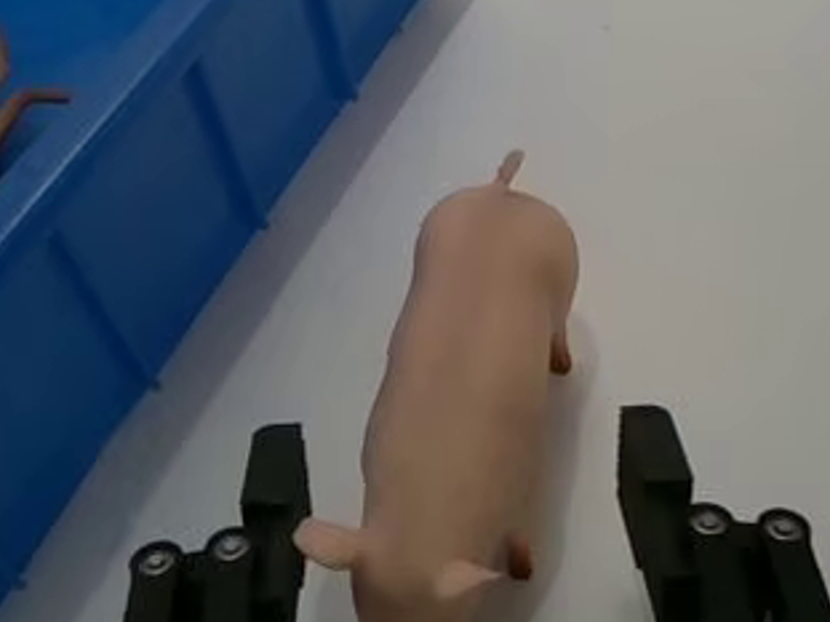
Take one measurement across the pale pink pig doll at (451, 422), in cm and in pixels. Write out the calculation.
Actual size ≈ 3.2 cm
Endpoints: (377, 393), (548, 461)
Size in pixels = sqrt((548 - 377)^2 + (461 - 393)^2) = 184 px
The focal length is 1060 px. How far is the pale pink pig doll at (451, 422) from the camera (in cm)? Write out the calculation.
Distance from the camera = focal length * actual size / size in pixels = 1060 * 3.2 / 184 = 18.4 cm
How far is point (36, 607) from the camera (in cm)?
20.0
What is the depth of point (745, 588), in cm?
14.1
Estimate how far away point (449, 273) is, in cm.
18.3
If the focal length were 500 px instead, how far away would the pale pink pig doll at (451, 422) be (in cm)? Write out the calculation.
Distance from the camera = focal length * actual size / size in pixels = 500 * 3.2 / 184 = 8.7 cm
